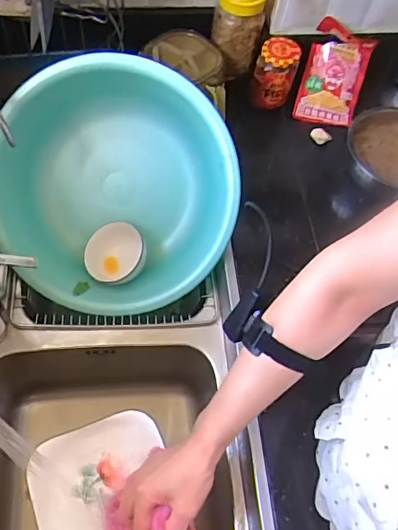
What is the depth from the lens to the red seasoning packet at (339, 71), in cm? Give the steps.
Opposite edges: (336, 18), (303, 121)
Real size parallel to the image plane: about 19.7 cm
Apparent size = sqrt((336 - 303)^2 + (121 - 18)^2) = 108 px
Focal length: about 480 px
Depth = focal length * real size / apparent size = 480 * 19.7 / 108 = 87.6 cm
